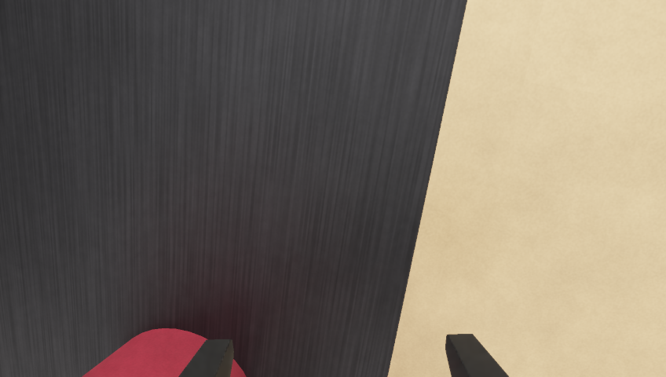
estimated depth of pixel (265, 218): 15.5 centimeters.
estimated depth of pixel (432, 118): 13.5 centimeters.
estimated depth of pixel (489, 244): 14.3 centimeters.
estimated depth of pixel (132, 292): 17.5 centimeters.
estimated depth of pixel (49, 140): 16.2 centimeters.
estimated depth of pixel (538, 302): 14.6 centimeters.
